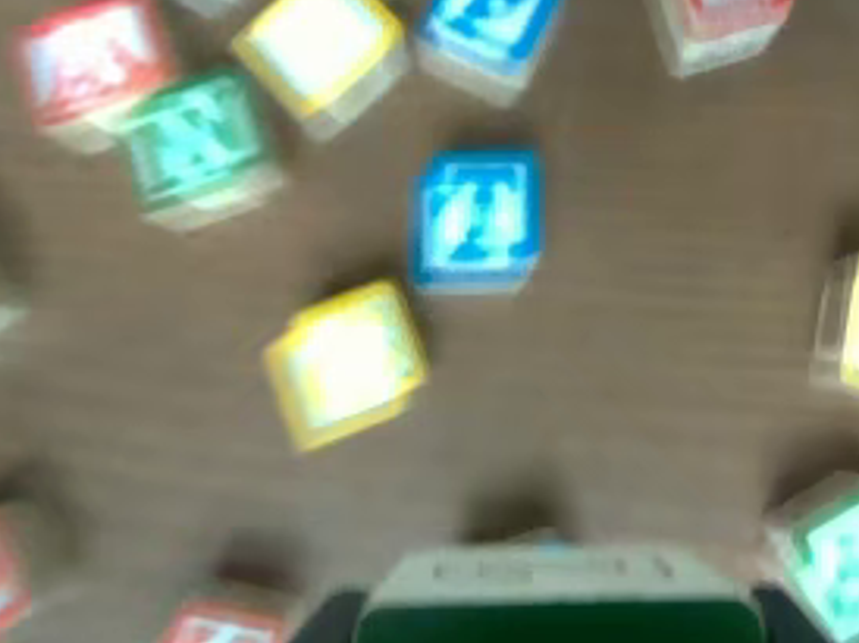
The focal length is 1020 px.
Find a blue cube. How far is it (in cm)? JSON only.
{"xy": [481, 230], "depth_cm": 28.0}
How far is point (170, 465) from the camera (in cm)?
30.2
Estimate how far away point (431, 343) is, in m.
0.307
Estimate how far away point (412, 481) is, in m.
0.304
